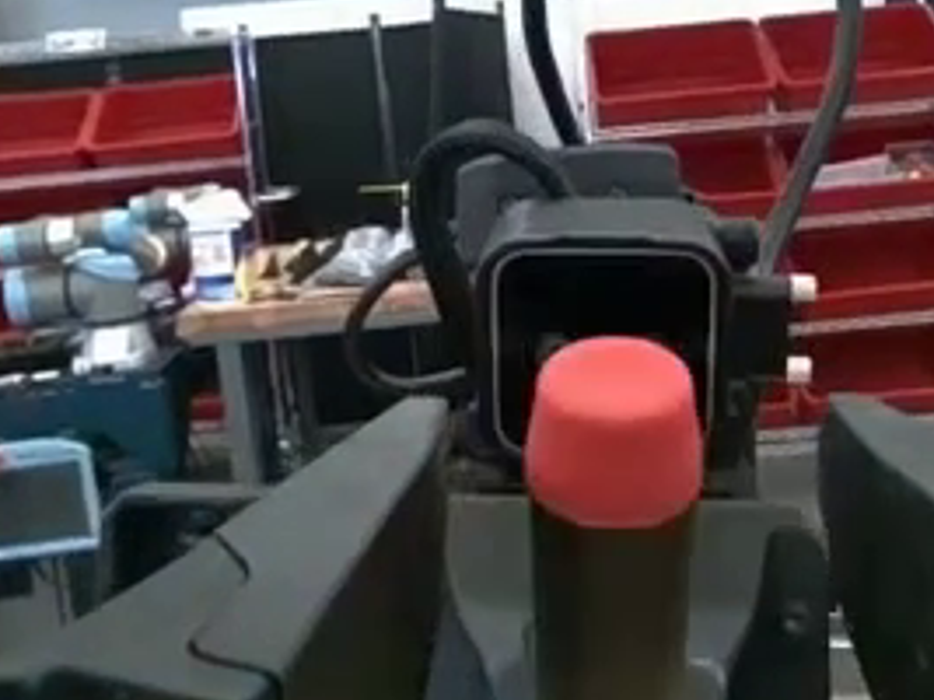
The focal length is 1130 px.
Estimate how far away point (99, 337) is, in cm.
231.7
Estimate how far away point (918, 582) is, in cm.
8.4
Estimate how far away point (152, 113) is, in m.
4.17
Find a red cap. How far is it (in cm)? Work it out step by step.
Position in the image: (610, 460)
Opposite edges: (613, 337), (613, 526)
Span in the image = 526 - 337 = 189 px
True span ≈ 1.8 cm
Depth = focal length * true span / span in the image = 1130 * 1.8 / 189 = 10.8 cm
